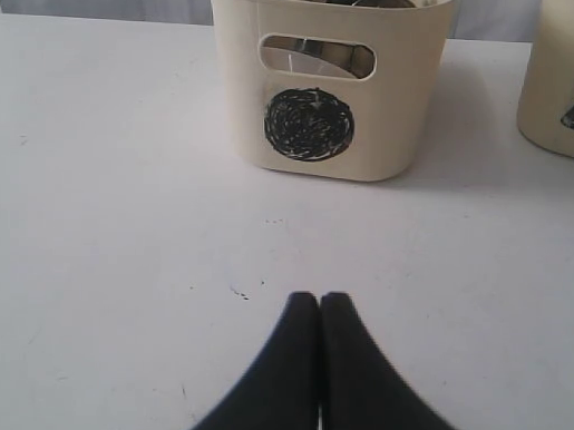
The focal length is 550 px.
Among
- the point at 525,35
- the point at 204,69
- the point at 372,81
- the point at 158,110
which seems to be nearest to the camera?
the point at 372,81

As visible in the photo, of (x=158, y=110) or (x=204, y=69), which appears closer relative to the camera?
(x=158, y=110)

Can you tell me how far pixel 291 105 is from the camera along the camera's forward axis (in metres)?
0.393

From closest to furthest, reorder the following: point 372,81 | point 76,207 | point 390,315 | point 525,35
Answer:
point 390,315
point 372,81
point 76,207
point 525,35

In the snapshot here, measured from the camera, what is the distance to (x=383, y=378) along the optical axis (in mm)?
83

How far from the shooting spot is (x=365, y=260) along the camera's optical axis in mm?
364

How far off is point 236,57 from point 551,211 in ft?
0.852

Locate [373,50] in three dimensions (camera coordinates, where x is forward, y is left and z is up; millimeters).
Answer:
(349, -56, 107)

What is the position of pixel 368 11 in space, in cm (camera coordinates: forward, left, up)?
(33.0, -5.0, 12.5)

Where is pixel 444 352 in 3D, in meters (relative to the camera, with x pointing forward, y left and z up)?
(0.305, -0.087, -0.076)

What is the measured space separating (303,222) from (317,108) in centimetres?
8.2

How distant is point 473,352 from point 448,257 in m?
0.077

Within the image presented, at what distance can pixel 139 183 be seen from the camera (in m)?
0.430

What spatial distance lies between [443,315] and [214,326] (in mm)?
134

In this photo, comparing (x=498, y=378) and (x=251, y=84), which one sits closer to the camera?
(x=498, y=378)

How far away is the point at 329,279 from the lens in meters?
0.349

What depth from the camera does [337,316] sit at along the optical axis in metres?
0.105

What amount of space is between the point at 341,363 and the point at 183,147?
0.405 metres

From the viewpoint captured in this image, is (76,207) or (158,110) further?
(158,110)

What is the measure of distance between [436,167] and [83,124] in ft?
1.030

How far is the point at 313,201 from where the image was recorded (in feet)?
1.356

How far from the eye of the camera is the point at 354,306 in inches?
12.95

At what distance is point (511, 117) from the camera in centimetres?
52.4
